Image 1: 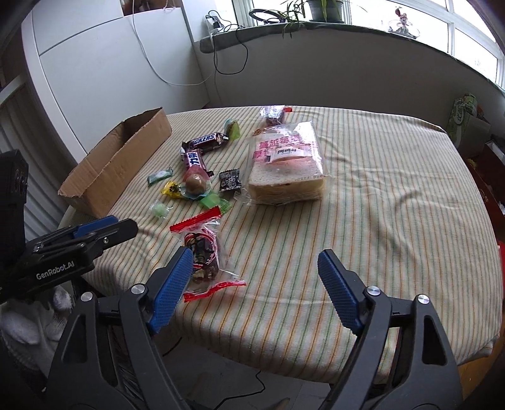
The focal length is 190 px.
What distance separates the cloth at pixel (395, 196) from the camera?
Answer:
18.5 cm
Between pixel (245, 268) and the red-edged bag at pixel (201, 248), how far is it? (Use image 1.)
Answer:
4.4 cm
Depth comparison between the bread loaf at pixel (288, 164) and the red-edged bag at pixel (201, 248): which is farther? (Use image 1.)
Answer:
the bread loaf
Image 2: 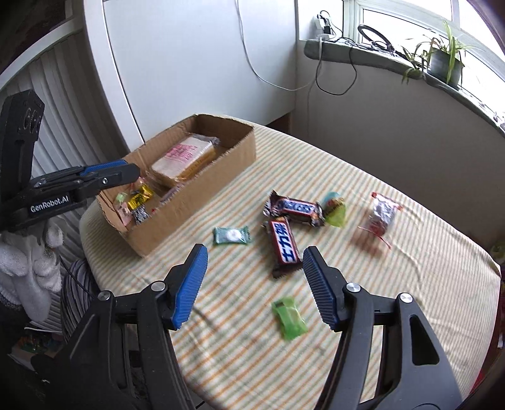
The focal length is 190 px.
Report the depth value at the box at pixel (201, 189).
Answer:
26.0 cm
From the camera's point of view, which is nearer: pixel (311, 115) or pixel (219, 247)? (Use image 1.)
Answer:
pixel (219, 247)
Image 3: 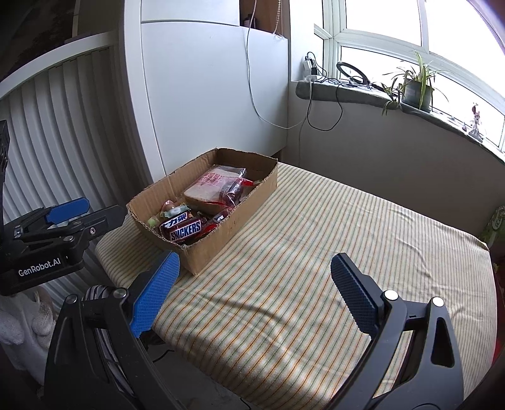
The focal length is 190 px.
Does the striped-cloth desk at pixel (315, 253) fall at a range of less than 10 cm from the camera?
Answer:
no
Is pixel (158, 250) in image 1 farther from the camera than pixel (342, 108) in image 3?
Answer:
no
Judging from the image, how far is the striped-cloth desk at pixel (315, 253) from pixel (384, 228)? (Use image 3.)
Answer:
15.6 cm
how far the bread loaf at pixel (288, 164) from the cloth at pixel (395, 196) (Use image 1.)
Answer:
13.5 cm
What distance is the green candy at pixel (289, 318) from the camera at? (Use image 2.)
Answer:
17.1 cm
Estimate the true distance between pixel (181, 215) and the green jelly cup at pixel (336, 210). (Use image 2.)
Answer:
20.9 cm
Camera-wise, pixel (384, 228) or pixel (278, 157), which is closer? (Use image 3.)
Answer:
pixel (384, 228)
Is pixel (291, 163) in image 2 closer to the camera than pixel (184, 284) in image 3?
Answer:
no
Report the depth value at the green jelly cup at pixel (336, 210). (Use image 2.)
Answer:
24.3 cm
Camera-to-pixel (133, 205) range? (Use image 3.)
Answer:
28.8 cm
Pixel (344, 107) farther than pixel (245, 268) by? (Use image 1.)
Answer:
47.6 cm
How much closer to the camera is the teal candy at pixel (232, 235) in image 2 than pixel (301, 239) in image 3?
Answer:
5.3 cm
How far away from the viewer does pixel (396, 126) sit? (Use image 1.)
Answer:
27.2 cm
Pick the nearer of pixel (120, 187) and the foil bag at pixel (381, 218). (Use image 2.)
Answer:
the foil bag at pixel (381, 218)
